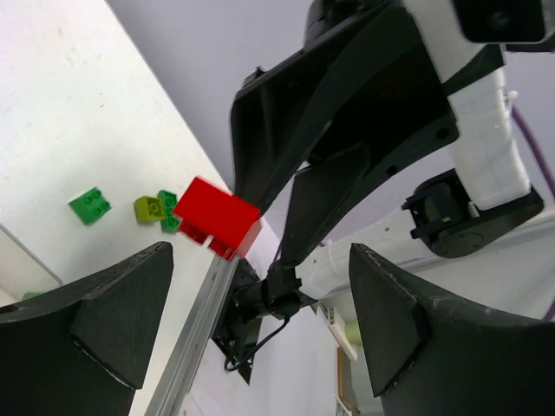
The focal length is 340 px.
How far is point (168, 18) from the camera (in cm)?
64.3
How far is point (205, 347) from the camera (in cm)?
49.1
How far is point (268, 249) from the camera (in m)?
0.823
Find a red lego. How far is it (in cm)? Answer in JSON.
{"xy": [218, 217], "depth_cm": 14.0}
